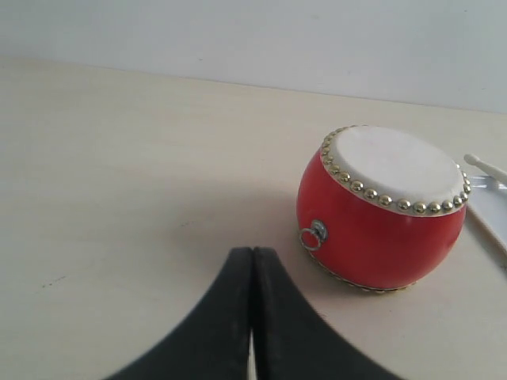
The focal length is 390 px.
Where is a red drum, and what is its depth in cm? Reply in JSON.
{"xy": [384, 209], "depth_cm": 28.3}
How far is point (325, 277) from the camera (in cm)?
34.9
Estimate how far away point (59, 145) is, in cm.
45.8
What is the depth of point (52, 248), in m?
0.334
